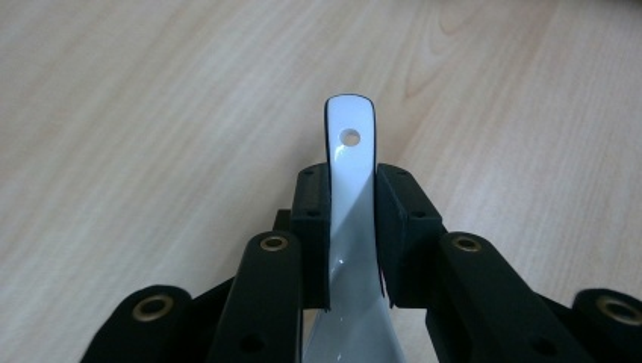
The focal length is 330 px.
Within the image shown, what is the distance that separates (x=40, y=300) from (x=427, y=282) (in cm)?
14.8

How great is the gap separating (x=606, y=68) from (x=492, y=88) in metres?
0.063

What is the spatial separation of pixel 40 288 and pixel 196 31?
0.137 meters

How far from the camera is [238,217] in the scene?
0.142 meters

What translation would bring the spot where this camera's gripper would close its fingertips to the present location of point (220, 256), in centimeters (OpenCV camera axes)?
(-5.2, 2.4, 2.3)

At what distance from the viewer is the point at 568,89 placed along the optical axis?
0.166 meters

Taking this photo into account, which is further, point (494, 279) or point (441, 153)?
point (441, 153)

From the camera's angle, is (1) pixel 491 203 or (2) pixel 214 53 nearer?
(1) pixel 491 203

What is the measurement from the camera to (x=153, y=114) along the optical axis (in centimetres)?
15.6

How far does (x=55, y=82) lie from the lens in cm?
16.0

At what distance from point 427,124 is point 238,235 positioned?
0.101 m

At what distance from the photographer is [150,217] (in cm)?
14.1

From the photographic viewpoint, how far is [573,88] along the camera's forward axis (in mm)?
166

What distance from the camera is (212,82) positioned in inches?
6.38

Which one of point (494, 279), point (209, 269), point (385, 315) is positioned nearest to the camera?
point (494, 279)

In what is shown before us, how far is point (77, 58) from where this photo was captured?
0.165 m

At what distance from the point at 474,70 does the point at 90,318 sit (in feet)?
0.677

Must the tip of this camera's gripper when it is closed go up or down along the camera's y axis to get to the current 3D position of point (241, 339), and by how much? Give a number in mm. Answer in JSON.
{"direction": "down", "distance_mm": 17}

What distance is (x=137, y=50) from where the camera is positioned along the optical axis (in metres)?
0.167

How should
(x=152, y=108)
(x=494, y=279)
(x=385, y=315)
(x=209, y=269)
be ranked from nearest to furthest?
(x=494, y=279) → (x=385, y=315) → (x=209, y=269) → (x=152, y=108)

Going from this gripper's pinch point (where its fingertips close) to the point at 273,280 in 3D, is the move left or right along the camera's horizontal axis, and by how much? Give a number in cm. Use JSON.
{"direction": "left", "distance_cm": 1.9}

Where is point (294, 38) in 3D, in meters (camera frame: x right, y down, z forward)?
(-0.014, -0.075, 0.171)

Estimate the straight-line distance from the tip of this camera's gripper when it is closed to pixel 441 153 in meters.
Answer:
0.065

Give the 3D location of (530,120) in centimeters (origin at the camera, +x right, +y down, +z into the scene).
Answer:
(10.2, -3.0, 16.0)

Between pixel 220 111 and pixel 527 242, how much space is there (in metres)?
0.151

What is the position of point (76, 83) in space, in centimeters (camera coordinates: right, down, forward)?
(-12.0, -4.8, 16.0)
